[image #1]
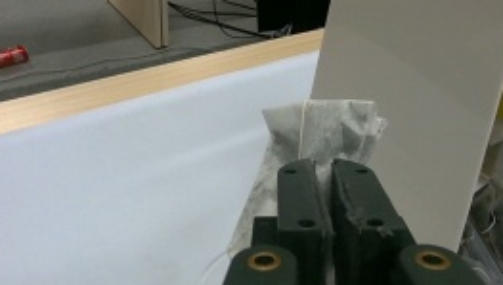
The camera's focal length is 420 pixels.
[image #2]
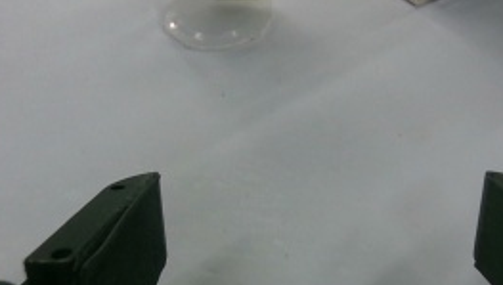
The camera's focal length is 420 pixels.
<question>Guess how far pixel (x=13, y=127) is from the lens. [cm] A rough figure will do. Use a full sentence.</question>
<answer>Relative to the camera, pixel (x=13, y=127) sits at a depth of 16 cm.</answer>
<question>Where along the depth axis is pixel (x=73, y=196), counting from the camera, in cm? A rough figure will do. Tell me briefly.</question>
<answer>Along the camera's viewing axis, pixel (x=73, y=196) is 14 cm out.</answer>
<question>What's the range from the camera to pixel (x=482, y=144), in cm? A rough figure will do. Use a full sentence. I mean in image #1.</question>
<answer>Relative to the camera, pixel (x=482, y=144) sits at a depth of 15 cm.</answer>
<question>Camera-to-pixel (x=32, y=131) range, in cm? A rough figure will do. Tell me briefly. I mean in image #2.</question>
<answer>The scene depth at pixel (x=32, y=131) is 16 cm.</answer>
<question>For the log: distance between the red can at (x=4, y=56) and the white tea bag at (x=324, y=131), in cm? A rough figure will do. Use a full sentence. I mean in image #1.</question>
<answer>The Euclidean distance from the red can at (x=4, y=56) to the white tea bag at (x=324, y=131) measures 169 cm.</answer>
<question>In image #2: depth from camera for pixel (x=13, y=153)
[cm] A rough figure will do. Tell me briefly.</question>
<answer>Measured from the camera, pixel (x=13, y=153) is 15 cm away.</answer>
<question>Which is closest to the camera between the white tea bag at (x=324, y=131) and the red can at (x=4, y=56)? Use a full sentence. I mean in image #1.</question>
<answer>Of the white tea bag at (x=324, y=131) and the red can at (x=4, y=56), the lower depth value goes to the white tea bag.</answer>
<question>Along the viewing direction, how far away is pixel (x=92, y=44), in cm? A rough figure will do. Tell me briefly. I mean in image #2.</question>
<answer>The z-distance from the camera to pixel (x=92, y=44) is 18 cm.</answer>
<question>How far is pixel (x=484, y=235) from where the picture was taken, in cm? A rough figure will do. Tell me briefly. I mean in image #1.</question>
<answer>The distance from the camera to pixel (x=484, y=235) is 23 cm.</answer>
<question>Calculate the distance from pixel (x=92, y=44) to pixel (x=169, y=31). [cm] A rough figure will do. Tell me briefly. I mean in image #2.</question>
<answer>The distance of pixel (x=92, y=44) from pixel (x=169, y=31) is about 3 cm.</answer>
